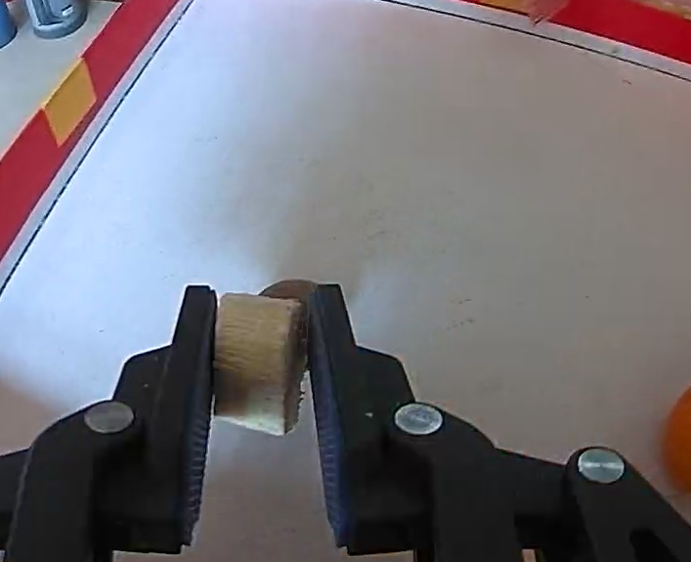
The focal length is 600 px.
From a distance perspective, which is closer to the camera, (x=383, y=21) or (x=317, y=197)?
(x=317, y=197)

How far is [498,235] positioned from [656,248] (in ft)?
0.19

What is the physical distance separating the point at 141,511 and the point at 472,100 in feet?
0.60

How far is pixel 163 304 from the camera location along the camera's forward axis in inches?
5.99

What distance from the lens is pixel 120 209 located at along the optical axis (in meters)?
0.17

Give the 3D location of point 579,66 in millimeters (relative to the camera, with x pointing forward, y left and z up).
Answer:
(229, -101, 84)

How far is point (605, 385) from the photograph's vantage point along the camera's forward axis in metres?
0.15

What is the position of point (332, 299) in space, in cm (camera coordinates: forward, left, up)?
(11.5, 0.2, -0.4)

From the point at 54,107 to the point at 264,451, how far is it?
4.42 inches

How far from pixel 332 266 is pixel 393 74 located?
87 mm

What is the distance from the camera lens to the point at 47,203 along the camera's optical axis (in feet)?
0.53

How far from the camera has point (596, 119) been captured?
0.21 metres

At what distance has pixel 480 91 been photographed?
212 mm

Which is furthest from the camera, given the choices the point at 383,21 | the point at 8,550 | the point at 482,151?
the point at 383,21

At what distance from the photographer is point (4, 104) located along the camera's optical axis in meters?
1.22

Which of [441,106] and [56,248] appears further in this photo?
[441,106]

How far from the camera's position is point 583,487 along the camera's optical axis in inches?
2.89
